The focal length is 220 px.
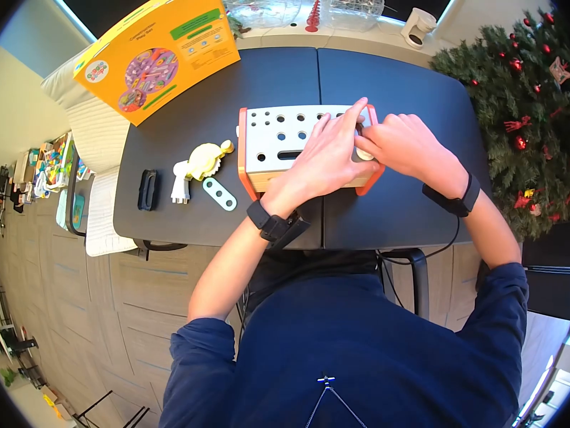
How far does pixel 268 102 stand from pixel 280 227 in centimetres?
38.1

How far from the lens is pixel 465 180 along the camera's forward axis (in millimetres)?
217

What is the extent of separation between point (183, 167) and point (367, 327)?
0.517m

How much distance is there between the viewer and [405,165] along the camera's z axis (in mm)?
249

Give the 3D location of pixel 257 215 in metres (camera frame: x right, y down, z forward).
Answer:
(-0.036, 0.002, 0.282)

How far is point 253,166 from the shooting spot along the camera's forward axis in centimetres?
35.0

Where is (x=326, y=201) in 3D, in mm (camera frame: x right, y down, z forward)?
(94, -28, 494)

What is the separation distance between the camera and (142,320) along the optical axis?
114.7 cm

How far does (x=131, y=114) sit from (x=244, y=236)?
558mm

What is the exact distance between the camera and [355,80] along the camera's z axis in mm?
515

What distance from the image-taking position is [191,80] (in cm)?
51.7

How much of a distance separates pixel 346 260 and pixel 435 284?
1060mm

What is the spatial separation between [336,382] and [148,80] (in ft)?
2.461

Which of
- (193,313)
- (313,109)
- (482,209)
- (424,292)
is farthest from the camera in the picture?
(424,292)

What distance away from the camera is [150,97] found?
47.7 centimetres

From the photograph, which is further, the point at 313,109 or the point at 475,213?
the point at 313,109

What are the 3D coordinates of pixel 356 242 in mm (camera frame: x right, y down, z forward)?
(170, 67, 497)

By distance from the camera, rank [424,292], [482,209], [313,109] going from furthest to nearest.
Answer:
1. [424,292]
2. [313,109]
3. [482,209]

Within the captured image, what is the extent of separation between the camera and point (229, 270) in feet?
0.922

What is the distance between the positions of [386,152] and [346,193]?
22.5 centimetres

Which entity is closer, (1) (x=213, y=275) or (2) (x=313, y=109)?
(1) (x=213, y=275)

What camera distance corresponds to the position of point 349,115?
10.92 inches

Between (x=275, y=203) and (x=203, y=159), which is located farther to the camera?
(x=203, y=159)
